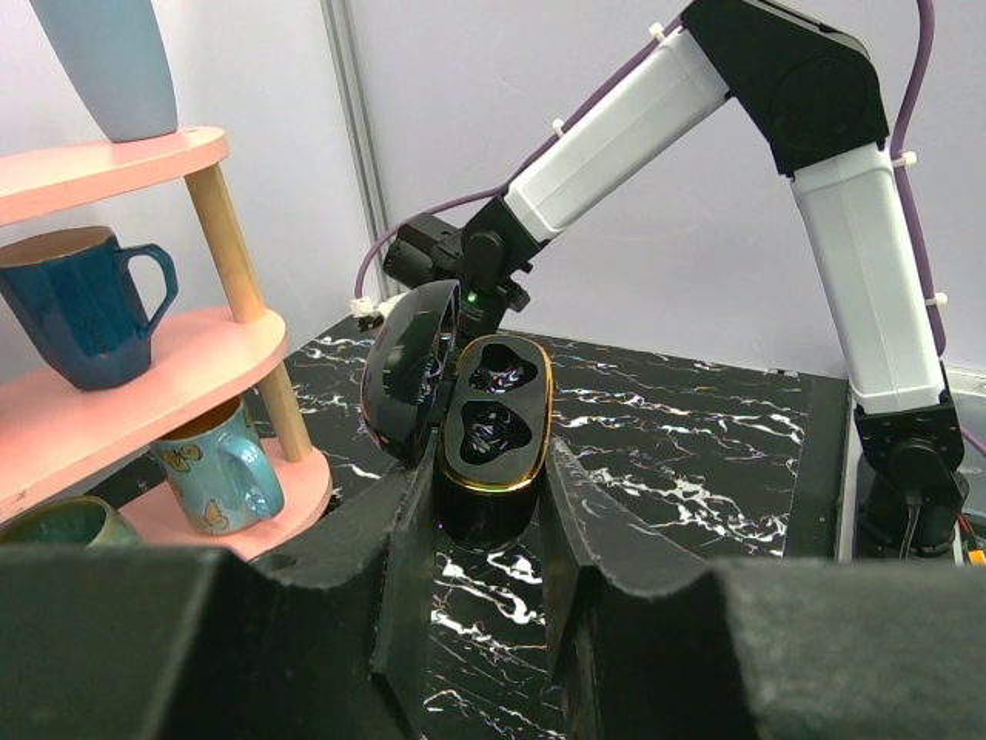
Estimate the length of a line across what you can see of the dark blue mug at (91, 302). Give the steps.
Actual span ≈ 12.2 cm
Endpoints: (77, 229), (109, 387)
Span in pixels = √((109 − 77)² + (387 − 229)²) = 161 px
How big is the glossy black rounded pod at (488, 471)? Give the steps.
Actual span ≈ 5.3 cm
Endpoints: (477, 549), (508, 336)
Span in pixels = √((508 − 477)² + (549 − 336)²) = 215 px
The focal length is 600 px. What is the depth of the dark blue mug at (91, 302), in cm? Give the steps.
Distance from the camera = focal length × actual span / span in pixels = 600 × 12.2 / 161 = 45.5 cm
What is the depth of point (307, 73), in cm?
83.7
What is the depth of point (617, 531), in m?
0.088
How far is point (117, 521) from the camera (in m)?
0.470
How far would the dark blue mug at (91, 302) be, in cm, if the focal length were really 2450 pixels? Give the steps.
Distance from the camera = focal length × actual span / span in pixels = 2450 × 12.2 / 161 = 185.7 cm
